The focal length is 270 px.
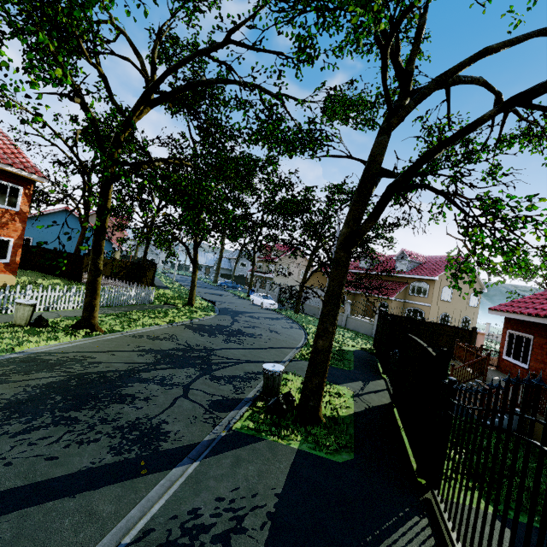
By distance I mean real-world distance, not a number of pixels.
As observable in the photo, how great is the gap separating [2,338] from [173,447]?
7.79 metres

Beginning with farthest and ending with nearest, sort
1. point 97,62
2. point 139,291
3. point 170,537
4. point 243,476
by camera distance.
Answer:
1. point 139,291
2. point 97,62
3. point 243,476
4. point 170,537

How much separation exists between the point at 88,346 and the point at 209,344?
185 inches

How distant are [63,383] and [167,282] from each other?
33.3 meters

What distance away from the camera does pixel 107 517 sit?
376 centimetres

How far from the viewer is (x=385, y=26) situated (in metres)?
5.07

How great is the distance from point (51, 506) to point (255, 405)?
15.5 ft

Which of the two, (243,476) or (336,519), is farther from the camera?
(243,476)

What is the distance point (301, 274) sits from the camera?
51.5 m

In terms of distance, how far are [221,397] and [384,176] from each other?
7522mm

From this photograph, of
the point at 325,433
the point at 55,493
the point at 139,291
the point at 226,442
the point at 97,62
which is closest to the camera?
the point at 55,493

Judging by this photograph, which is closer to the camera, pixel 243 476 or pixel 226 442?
pixel 243 476

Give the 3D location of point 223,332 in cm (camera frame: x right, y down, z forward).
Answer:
(-282, 335, 1541)

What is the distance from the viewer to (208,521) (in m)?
3.90

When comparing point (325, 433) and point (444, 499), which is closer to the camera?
point (444, 499)

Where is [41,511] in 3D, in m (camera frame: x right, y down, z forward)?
(-3.10, 3.18, 3.66)

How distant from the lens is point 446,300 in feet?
101

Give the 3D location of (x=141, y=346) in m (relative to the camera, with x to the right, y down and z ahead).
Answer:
(-5.20, 2.88, 10.77)

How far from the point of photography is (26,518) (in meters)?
3.54

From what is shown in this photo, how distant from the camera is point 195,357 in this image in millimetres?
10586

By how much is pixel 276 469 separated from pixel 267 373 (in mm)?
2961

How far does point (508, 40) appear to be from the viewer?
22.3ft

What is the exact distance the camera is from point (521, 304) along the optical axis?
12.7 m
